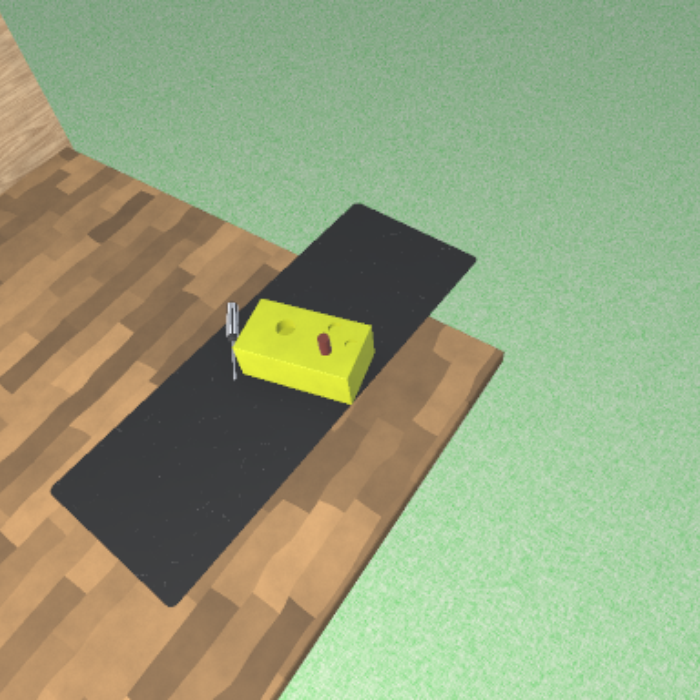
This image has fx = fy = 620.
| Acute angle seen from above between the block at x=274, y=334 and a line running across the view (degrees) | 21° |
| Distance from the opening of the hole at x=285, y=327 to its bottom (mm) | 18 mm |
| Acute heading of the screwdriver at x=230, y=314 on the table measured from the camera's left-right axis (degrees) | 82° |
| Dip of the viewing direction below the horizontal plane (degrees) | 54° |
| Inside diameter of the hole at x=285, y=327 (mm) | 29 mm |
